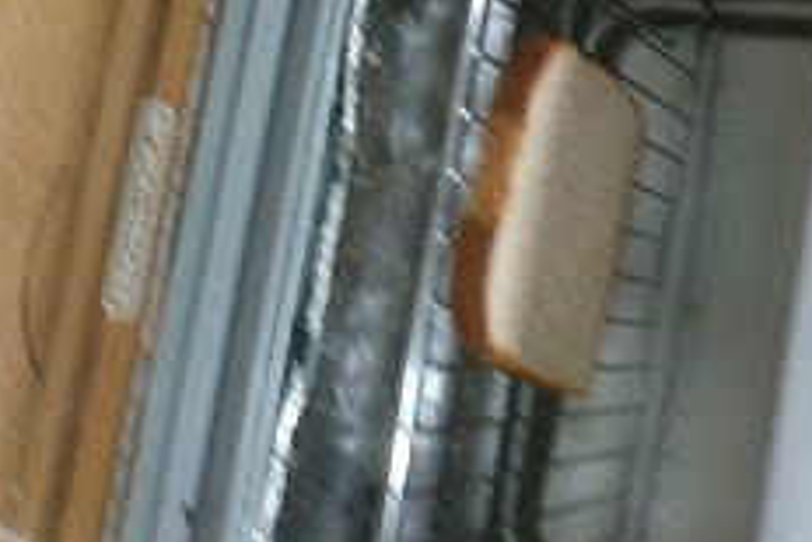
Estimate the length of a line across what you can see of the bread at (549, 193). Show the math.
Physical span ≈ 10.2 cm
Opposite edges: (512, 376), (579, 50)
Span in the image = √((579 − 512)² + (376 − 50)²) = 333 px
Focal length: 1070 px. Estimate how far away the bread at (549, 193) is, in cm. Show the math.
Depth = focal length × physical span ÷ span in the image = 1070 × 10.2 ÷ 333 = 32.8 cm
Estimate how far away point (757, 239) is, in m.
0.475
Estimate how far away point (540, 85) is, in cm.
31.3
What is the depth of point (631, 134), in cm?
37.8
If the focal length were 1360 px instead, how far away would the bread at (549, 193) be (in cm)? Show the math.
Depth = focal length × physical span ÷ span in the image = 1360 × 10.2 ÷ 333 = 41.7 cm
